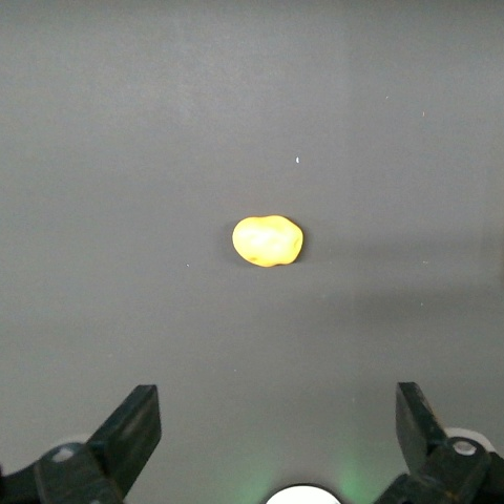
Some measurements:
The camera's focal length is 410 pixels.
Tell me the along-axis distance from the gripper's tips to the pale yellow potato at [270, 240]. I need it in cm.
36.9 centimetres
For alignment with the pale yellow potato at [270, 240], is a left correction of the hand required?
yes
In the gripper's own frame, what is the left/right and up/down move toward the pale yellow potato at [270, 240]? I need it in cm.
3.5 centimetres to the left and 5.0 centimetres up
